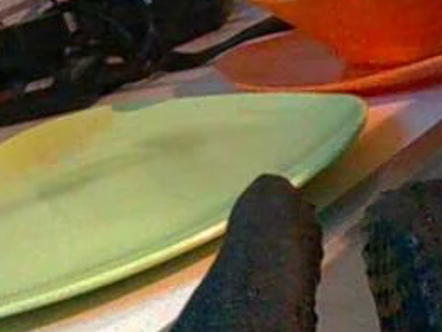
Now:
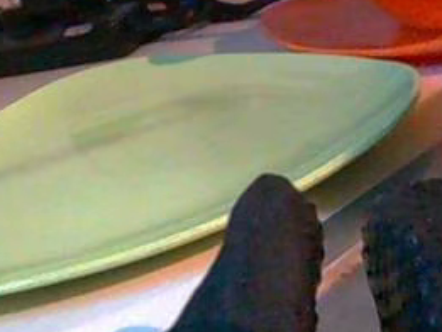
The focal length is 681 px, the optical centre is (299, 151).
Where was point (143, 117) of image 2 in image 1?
[110, 161]
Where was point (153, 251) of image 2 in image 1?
[132, 271]
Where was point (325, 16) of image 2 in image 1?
[277, 59]
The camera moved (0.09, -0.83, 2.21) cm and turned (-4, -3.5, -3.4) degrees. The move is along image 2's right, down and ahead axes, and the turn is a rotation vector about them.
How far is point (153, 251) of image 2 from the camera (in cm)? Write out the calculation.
Match in image 1: (132, 271)
Lens distortion: small
With the camera's turn undone = (132, 271) rotated by (4, 3.5, 3.4) degrees = (172, 213)
Disparity in y = 213 - 251 = -38 px
Pixels from centre = 213 - 151 = 62 px
Depth = (focal length * move down - pixels from centre * move ahead) / disparity = (681 * (-0.83) - 62 * 2.21) / (-38) = (-565.23 - 137.02) / (-38) = -702.25 / (-38) = 18.5 cm
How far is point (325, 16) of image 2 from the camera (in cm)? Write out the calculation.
Match in image 1: (277, 59)
Lens distortion: small
With the camera's turn undone = (277, 59) rotated by (4, 3.5, 3.4) degrees = (326, 10)
Disparity in y = 10 - 16 = -6 px, too small to triangulate
Depth by eye ~ 40.8 cm
